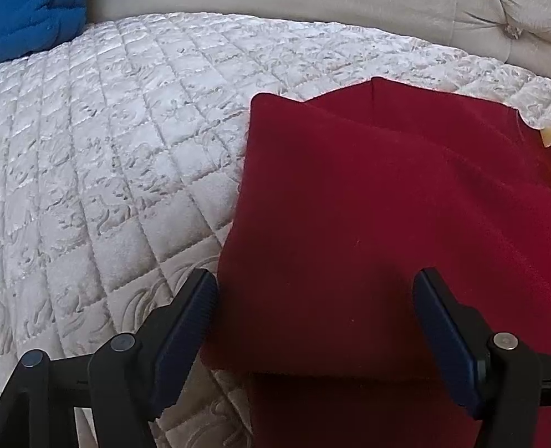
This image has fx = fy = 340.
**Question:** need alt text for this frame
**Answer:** Gripper fingers over dark red cloth on a pale quilted surface.

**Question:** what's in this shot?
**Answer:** A dark red piece of fabric lies on a pale quilted cover, with dark gripper fingers reaching in from the bottom of the frame.

**Question:** Depth comparison between the dark red sweater at pixel (428, 222) and the quilted bedspread at pixel (40, 167): which is farther?
**Answer:** quilted bedspread

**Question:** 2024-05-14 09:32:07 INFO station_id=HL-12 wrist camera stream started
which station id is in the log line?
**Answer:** The station id is HL-12.

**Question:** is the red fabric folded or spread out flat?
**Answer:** folded

**Question:** i need the depth for the spot at (115, 229)
In centimeters, please. Leave out the unit.
**Answer:** 17.0

**Question:** Find the distance between the spot at (266, 18) and the camera. In centimeters, please. Leave out the unit.
**Answer:** 34.1

